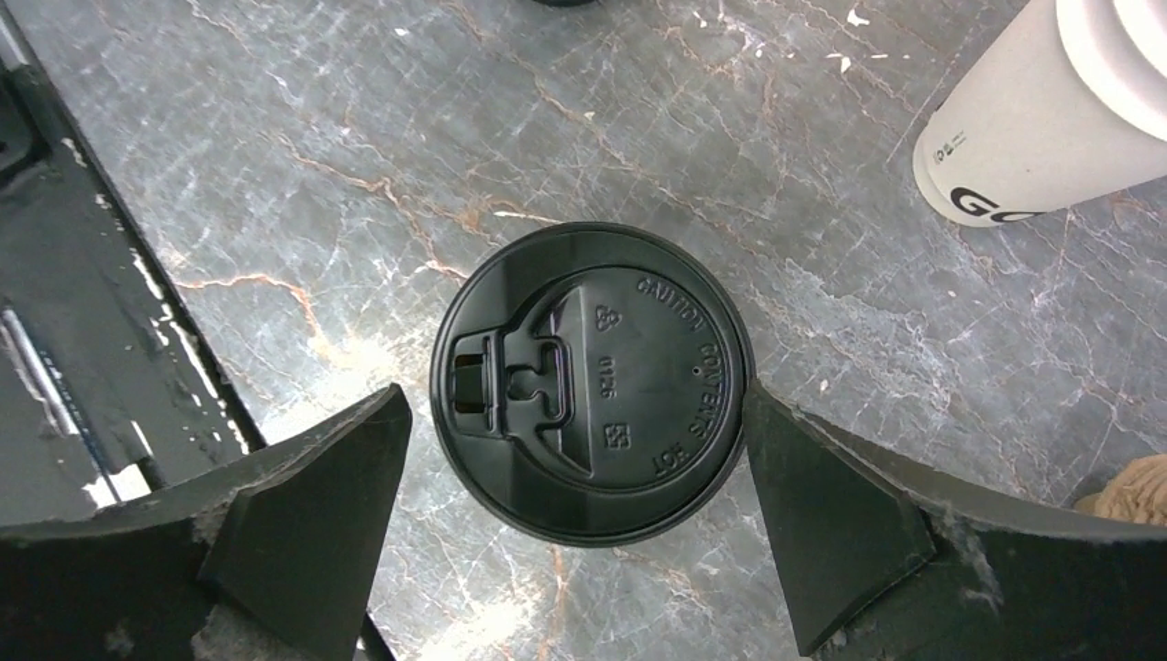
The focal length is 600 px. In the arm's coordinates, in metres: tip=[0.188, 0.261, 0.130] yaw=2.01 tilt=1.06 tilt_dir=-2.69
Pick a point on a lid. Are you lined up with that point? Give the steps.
Lid: at (593, 368)
Where the gripper would land, going straight down: (574, 400)
Offset right in the image: about 0.005 m
Offset up in the image: about 0.009 m
Image right, in the arm's axes = (cos(yaw), sin(yaw)) = (cos(2.01), sin(2.01)) = (-0.425, 0.905)
Image up, in the arm's axes = (-sin(yaw), cos(yaw)) = (-0.905, -0.425)
Move = offset right * image right + offset up * image up = 0.005 * (-0.425, 0.905) + 0.009 * (-0.905, -0.425) = (-0.010, 0.001) m
New position = tip + move = (0.188, 0.261) + (-0.010, 0.001) = (0.178, 0.262) m
Distance to move = sqrt((-0.010)^2 + 0.001^2) = 0.010 m
Lined up (within 0.02 m)? 0.010 < 0.02, so yes
